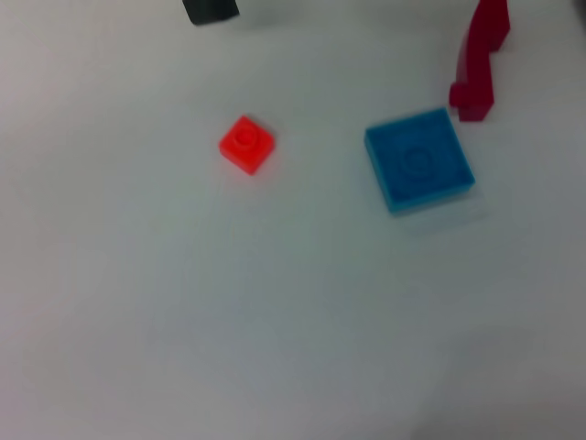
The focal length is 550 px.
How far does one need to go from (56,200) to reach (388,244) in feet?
0.43

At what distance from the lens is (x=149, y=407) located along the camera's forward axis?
0.651 feet

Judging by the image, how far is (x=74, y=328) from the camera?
0.21 meters

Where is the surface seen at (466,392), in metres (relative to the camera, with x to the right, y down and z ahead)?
(0.059, 0.060, 0.198)

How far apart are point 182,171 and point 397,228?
0.289ft

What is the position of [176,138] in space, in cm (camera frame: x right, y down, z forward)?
(-5.0, -3.4, 22.6)

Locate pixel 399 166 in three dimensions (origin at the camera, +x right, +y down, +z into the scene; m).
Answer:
(0.038, -0.021, 0.211)

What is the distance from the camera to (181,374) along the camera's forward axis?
0.660 ft

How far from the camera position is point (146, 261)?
0.698ft

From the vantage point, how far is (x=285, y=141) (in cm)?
22.5

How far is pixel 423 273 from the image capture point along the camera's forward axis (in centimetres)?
20.9

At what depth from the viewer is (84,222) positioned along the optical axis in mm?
217

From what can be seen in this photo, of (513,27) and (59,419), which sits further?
(513,27)

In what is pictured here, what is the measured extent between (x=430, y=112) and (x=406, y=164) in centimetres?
2.3

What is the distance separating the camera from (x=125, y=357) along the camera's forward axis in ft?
0.67

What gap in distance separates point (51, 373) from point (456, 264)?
0.504ft

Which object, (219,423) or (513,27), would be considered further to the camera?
(513,27)

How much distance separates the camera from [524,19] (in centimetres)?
23.8

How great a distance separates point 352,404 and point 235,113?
122 millimetres
